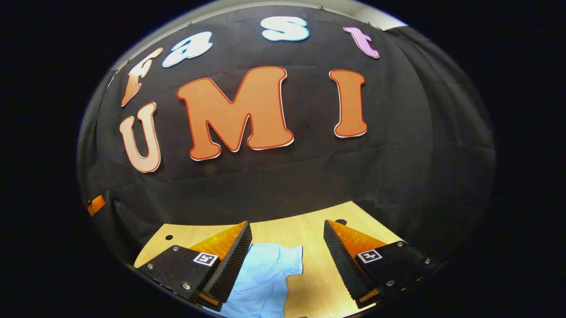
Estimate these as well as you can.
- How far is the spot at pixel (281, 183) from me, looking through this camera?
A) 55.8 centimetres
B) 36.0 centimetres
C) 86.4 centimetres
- A
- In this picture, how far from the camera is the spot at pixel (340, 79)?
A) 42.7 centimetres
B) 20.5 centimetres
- A
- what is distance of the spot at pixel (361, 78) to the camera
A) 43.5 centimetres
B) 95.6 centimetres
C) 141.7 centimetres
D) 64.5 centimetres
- A
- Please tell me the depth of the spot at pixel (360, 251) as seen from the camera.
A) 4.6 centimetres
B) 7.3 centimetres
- B
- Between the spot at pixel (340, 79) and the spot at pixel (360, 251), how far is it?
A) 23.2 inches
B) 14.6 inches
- A
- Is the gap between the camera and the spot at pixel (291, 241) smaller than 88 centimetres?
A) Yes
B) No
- A
